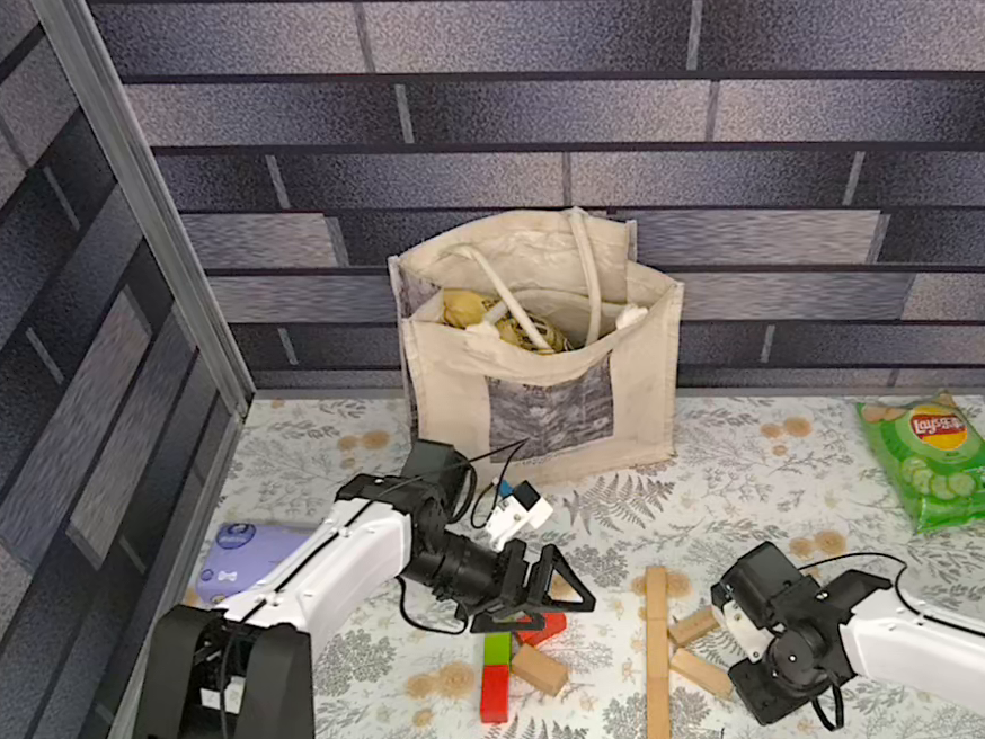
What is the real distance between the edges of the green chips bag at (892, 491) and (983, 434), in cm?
15.1
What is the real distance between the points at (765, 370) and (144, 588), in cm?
91.5
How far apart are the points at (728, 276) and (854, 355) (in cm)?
25.9
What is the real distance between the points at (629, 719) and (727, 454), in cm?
42.0
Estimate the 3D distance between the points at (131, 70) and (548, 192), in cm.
47.7
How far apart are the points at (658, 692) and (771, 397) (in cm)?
52.0
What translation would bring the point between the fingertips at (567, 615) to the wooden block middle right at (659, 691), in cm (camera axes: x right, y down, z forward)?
10.3, 10.1, 8.4
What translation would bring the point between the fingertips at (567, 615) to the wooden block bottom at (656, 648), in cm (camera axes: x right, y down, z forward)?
10.2, 6.0, 12.0
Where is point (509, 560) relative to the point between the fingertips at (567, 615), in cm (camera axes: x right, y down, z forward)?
-5.3, -6.5, -6.9
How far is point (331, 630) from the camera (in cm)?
56.9
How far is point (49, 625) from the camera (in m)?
0.838
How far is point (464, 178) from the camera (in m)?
1.009
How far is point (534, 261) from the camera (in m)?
1.088
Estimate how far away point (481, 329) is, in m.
0.894
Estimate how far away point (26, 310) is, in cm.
80.0
